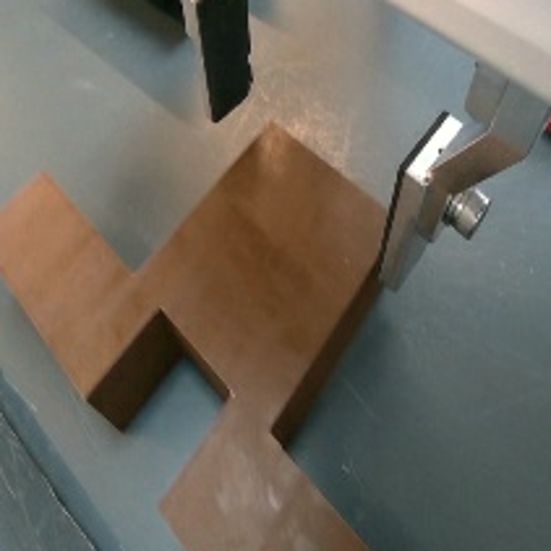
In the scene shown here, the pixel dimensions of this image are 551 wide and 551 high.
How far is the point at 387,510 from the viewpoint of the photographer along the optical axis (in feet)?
0.435

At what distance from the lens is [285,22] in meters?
0.234

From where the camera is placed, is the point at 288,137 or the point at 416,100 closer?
the point at 288,137

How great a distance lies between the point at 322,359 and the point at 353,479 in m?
0.034

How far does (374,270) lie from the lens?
138 millimetres

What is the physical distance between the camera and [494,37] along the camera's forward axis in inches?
2.44

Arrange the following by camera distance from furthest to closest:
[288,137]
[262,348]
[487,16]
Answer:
[288,137], [262,348], [487,16]

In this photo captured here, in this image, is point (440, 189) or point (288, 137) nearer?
point (440, 189)

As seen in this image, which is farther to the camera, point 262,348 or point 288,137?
point 288,137

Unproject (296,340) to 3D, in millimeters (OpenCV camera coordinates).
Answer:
(6, 15, 125)

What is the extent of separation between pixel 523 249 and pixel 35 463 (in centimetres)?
19.3

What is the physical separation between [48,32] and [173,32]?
0.264 feet

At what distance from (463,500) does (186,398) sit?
0.322ft

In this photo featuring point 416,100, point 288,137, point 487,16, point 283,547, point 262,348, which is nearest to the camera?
point 487,16

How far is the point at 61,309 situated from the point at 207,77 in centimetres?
8.2

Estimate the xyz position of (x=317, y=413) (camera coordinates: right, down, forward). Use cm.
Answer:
(1.5, 3.7, 14.6)

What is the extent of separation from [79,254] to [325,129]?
0.390 feet

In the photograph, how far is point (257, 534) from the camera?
10.6 cm

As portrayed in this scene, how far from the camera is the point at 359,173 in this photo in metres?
0.186

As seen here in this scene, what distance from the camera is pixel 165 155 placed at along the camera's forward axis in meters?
0.200

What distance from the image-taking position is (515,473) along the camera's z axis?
0.438 ft

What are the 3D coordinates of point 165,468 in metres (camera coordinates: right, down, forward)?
(-0.038, 0.050, 0.143)

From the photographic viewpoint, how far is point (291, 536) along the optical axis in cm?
10.5
